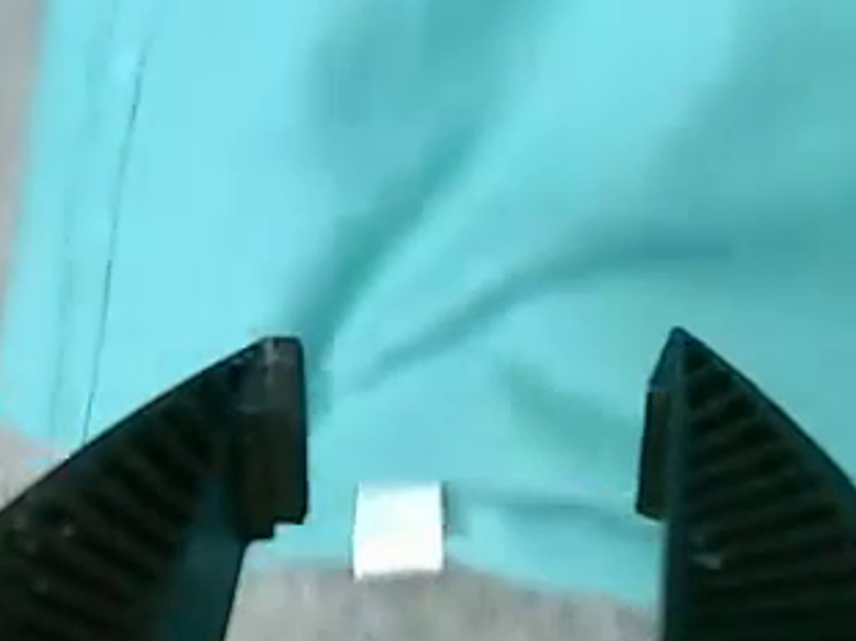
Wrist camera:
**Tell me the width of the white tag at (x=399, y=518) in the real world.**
1.4 centimeters

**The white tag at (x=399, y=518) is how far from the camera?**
19.6 centimeters

